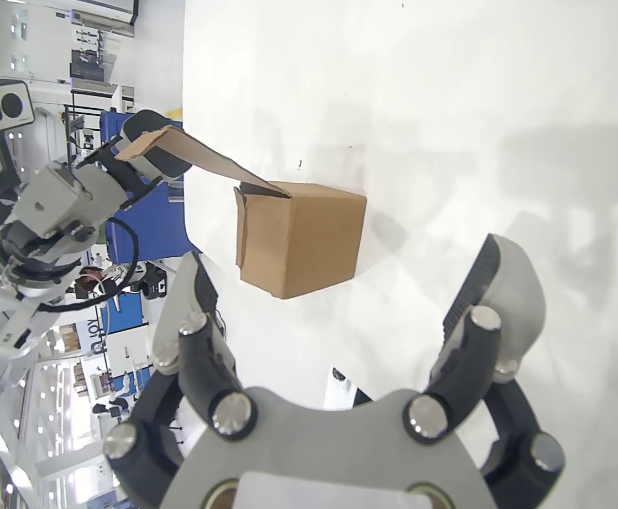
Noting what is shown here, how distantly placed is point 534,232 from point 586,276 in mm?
32

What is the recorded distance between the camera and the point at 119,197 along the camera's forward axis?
21.6cm

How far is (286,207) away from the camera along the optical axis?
7.21 inches

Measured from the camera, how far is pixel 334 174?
25.2cm

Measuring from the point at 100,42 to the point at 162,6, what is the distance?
181.8 cm

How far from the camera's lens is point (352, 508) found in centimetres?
4.7

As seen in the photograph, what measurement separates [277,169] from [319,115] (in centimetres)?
9.1

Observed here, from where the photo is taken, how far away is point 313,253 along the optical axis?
206 mm

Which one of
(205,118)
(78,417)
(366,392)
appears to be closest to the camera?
(366,392)

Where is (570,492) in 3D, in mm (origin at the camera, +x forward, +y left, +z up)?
(136, -150, -139)

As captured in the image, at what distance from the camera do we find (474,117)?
0.498ft

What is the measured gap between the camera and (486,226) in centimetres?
15.5

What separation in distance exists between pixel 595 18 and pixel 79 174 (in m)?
0.332

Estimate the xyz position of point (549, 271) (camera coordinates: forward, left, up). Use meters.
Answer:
(0.134, -0.131, -0.010)

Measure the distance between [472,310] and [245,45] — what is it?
17.86 inches

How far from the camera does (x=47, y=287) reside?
0.222 metres

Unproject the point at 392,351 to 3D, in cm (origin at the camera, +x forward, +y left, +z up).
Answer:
(22.5, -7.3, -8.2)

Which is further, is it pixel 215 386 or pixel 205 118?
pixel 205 118

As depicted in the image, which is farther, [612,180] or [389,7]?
[389,7]

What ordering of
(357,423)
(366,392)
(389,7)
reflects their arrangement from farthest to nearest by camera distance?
(366,392) → (389,7) → (357,423)

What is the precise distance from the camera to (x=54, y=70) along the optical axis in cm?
409.5

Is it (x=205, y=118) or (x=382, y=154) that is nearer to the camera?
(x=382, y=154)

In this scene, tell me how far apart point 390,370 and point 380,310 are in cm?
5.2
